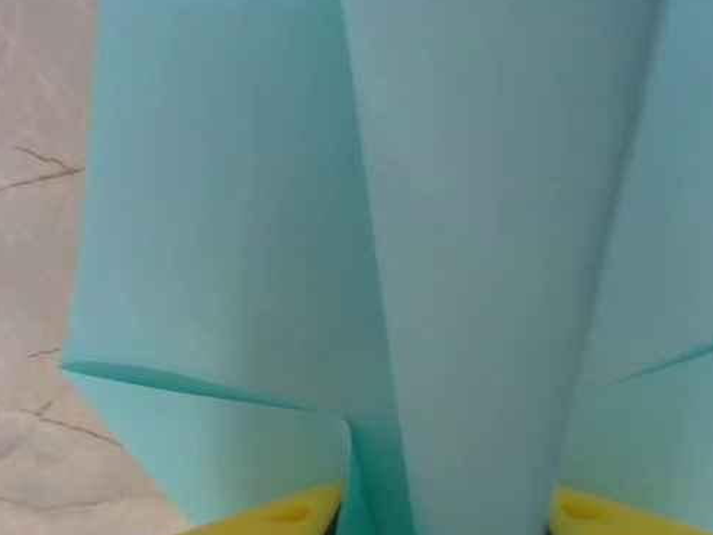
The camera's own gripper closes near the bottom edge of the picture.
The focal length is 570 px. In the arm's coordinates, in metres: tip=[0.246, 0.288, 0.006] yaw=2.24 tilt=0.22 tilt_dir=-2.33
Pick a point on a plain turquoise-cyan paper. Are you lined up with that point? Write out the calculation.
Plain turquoise-cyan paper: pixel (467, 228)
Going straight down, the gripper lands at: (435, 509)
Gap right in the picture ≈ 0.005 m
Gap up in the picture ≈ 0.046 m
Picture right, in the arm's axes = (cos(yaw), sin(yaw)) = (cos(2.24), sin(2.24)) = (-0.620, 0.784)
Picture up, in the arm's axes = (-sin(yaw), cos(yaw)) = (-0.784, -0.620)
Move = gap right * picture right + gap up * picture up = 0.005 * (-0.620, 0.784) + 0.046 * (-0.784, -0.620) = (-0.039, -0.025) m
Goal = tip + move = (0.246, 0.288) + (-0.039, -0.025) = (0.207, 0.263) m
Distance to move = sqrt((-0.039)^2 + (-0.025)^2) = 0.046 m
Lined up (within 0.02 m)? 0.046 >= 0.02, so no
